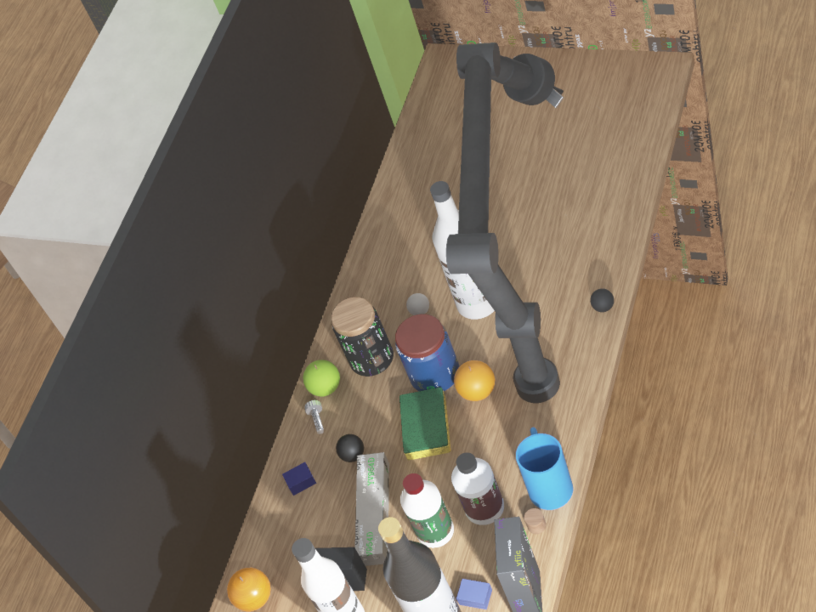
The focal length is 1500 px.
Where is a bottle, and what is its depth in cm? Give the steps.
Pixel: (477, 490)
Endpoints: (458, 495), (496, 480)
Apparent span = √((496 - 458)² + (495 - 480)²) = 41 px
Physical span ≈ 6.2 cm
Distance from the camera = focal length × physical span / apparent span = 1500 × 6.2 / 41 = 226.8 cm
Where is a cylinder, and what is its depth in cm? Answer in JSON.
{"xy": [535, 521], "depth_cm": 227.9}
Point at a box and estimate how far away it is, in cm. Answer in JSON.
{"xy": [517, 566], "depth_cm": 207.8}
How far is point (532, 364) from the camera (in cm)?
237.2
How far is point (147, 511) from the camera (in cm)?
244.4
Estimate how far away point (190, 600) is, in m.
2.612
